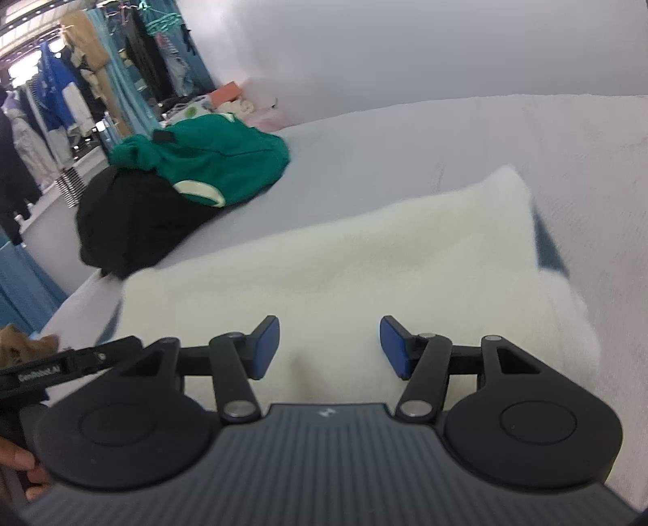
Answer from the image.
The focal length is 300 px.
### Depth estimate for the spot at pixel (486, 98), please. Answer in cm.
Approx. 57.7 cm

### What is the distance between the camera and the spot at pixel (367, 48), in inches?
Approx. 55.4 in

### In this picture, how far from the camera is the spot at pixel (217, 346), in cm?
Approx. 8.5 cm

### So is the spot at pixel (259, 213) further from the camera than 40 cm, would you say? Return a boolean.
True

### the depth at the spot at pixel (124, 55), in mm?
Approx. 1238 mm

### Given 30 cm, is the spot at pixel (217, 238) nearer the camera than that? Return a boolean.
False

